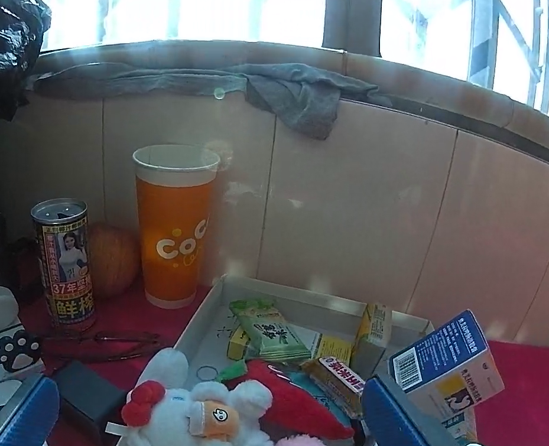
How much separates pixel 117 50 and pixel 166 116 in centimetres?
11.1

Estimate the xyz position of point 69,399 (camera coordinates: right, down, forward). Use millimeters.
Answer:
(-143, 124, 206)

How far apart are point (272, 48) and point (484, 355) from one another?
13.80 inches

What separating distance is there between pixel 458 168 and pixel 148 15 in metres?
0.516

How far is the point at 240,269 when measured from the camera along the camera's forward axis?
0.434 meters

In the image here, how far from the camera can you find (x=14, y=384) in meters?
0.222

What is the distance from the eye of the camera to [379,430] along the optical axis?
92 mm

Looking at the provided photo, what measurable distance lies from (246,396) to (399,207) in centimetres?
26.7

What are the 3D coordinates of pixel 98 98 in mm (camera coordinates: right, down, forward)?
(-194, -150, 367)

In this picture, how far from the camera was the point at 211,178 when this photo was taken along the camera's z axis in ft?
1.127

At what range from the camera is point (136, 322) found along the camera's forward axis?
1.168ft

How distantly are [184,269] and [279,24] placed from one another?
1.312 ft

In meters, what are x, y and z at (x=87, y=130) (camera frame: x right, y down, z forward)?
(-0.216, -0.116, 0.381)

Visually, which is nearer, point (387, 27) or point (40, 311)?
point (40, 311)

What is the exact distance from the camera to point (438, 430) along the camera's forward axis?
0.076 metres

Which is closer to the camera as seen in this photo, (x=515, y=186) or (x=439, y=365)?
(x=439, y=365)

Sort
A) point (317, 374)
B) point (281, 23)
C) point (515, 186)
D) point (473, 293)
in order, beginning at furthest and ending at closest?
1. point (281, 23)
2. point (473, 293)
3. point (515, 186)
4. point (317, 374)

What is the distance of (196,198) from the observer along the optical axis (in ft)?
1.113

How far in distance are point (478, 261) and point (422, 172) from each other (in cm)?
13.8

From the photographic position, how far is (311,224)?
0.407 m

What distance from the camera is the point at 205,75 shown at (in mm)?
360

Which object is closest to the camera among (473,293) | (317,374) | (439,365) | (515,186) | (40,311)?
(439,365)

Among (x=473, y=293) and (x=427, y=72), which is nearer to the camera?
(x=427, y=72)
